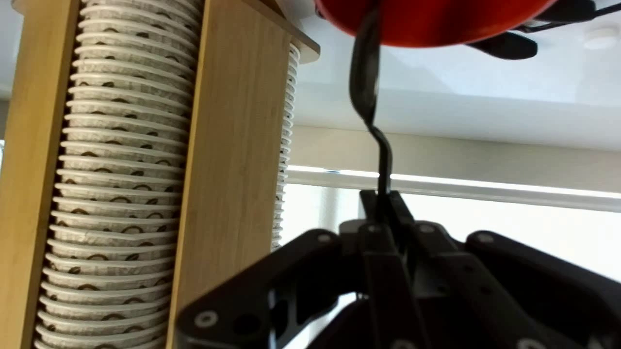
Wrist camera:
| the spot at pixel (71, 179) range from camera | 237 mm |
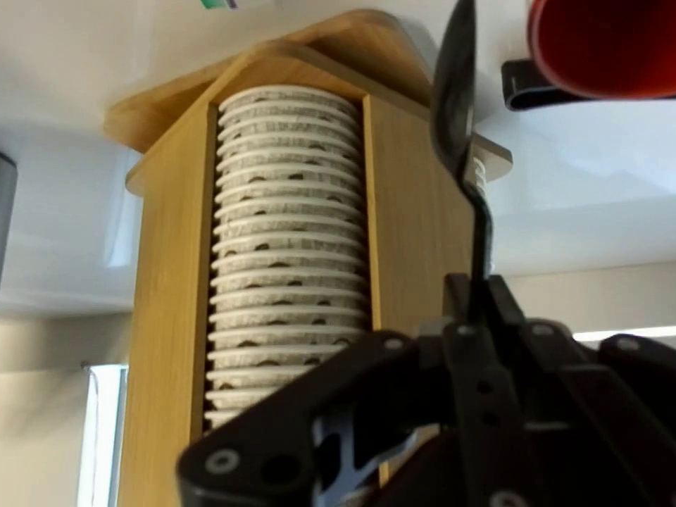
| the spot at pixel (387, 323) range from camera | 258 mm |
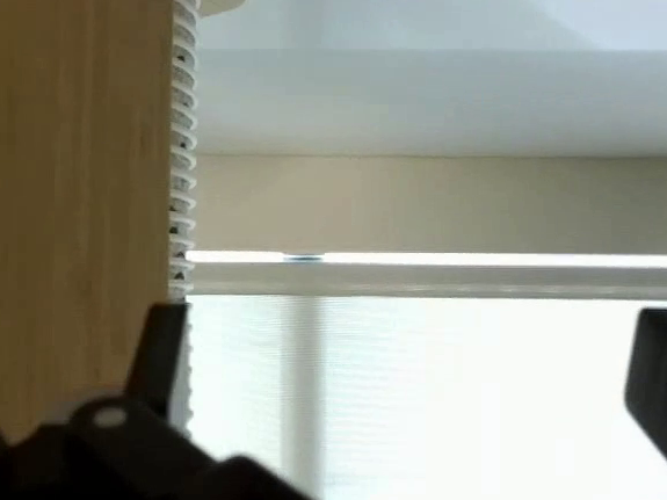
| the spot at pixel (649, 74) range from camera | 657 mm |
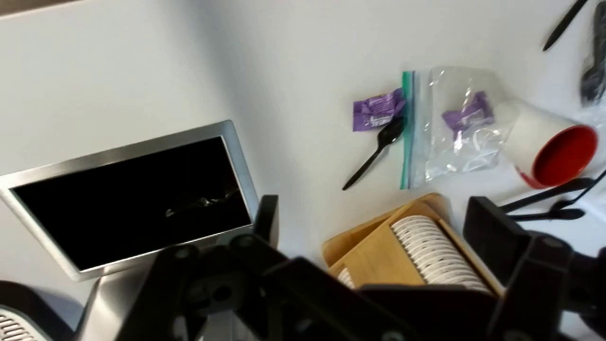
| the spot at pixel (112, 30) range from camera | 351 mm |
